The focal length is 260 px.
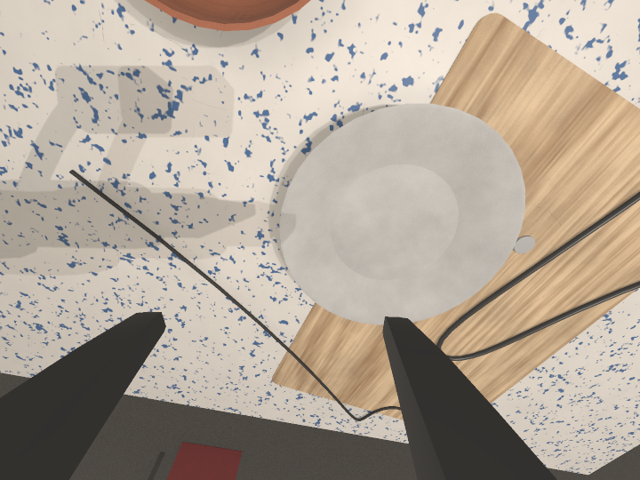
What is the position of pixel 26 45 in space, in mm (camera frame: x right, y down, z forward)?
(-201, -133, 178)

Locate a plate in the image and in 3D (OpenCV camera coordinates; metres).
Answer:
[402,213], at (0.072, -0.023, 0.227)

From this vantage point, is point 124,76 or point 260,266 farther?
point 260,266

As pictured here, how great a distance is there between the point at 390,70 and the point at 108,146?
8.84 inches

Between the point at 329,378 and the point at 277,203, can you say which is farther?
the point at 329,378

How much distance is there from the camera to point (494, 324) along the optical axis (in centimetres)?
29.2

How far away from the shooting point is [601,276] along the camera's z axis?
0.856ft

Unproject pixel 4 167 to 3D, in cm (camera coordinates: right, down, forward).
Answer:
(-26.3, -6.0, 21.6)

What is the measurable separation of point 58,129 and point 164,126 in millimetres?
84

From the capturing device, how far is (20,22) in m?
0.172

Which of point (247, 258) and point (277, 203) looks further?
point (247, 258)

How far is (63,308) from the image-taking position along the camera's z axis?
28.7cm

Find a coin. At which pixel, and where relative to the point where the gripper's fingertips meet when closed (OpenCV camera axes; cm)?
(524, 244), offset (20.9, -2.5, 14.8)

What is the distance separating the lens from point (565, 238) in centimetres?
24.2

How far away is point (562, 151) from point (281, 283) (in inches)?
10.52

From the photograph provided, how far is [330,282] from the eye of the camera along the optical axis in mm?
251

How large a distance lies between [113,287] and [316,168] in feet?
0.824

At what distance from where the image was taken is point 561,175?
21.5 centimetres

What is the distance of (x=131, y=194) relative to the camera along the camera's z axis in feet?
0.741
